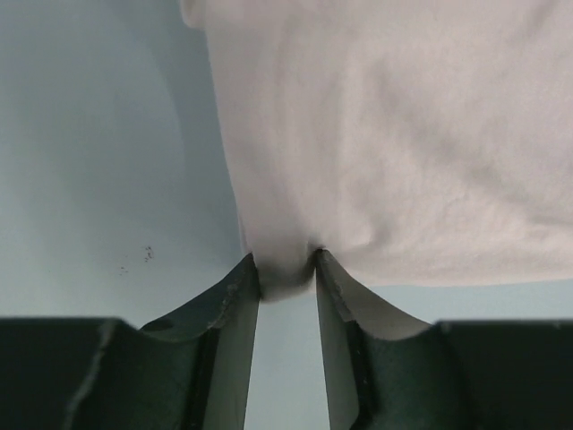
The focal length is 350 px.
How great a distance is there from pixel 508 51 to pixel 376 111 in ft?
0.155

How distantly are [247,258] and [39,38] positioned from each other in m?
0.101

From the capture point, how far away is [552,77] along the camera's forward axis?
0.392 feet

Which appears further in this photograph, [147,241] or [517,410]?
[147,241]

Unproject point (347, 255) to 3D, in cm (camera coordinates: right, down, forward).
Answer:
(2.6, 1.8, 15.2)

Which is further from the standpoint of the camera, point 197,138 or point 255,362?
point 255,362

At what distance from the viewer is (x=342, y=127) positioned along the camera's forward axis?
5.01 inches

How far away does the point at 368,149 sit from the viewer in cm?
13.1

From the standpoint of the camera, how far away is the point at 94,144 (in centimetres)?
12.8

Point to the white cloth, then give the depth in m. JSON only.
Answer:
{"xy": [285, 269], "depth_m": 0.149}

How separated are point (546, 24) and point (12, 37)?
0.174 meters

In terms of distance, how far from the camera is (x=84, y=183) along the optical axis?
13.4 cm

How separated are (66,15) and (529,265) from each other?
0.675ft

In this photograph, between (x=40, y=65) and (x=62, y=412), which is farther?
(x=40, y=65)

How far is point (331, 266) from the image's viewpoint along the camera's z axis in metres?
0.122

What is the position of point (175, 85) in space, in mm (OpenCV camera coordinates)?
(-40, -45, 121)

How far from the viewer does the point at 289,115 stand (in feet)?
0.409

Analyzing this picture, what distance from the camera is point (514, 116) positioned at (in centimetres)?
12.5
